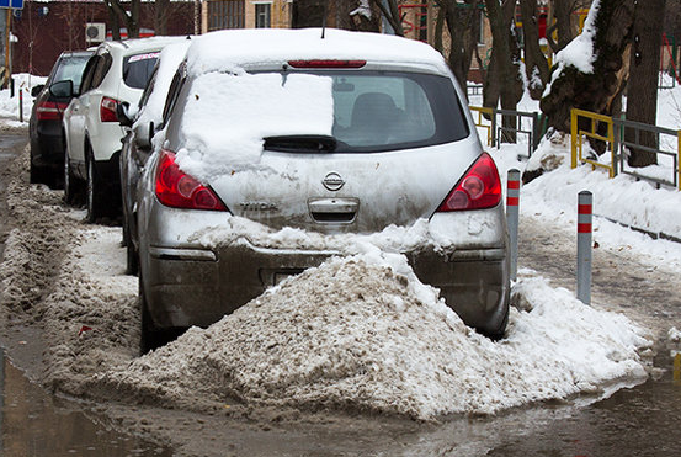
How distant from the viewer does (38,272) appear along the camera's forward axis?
39.9 feet

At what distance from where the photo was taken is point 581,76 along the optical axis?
2218cm

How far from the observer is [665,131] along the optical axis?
17.7m

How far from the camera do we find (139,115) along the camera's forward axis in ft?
41.0

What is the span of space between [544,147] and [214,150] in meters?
14.9

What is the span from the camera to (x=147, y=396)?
7802mm

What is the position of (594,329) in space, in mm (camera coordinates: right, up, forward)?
(1576, -629, 9544)

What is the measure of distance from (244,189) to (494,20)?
1782cm

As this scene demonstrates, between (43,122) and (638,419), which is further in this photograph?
(43,122)

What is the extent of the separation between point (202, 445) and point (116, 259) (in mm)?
6134

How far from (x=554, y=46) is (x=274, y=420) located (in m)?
24.4

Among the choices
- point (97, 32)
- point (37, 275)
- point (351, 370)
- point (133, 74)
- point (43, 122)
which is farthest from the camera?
point (97, 32)

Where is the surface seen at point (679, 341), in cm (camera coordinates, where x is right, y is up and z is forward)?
(225, -76, 1023)

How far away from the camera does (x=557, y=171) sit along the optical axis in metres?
21.5

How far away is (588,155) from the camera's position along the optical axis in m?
21.7

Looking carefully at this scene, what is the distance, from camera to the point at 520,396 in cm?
803

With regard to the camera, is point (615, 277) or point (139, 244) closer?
point (139, 244)

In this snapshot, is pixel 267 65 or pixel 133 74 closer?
pixel 267 65

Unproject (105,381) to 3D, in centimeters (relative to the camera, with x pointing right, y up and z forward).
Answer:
(-124, -81, 803)

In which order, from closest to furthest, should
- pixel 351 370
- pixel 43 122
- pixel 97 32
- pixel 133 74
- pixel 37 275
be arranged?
pixel 351 370, pixel 37 275, pixel 133 74, pixel 43 122, pixel 97 32

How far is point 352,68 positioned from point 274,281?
1.37 metres

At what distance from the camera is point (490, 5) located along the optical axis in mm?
24637

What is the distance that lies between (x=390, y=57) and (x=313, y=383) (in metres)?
2.22
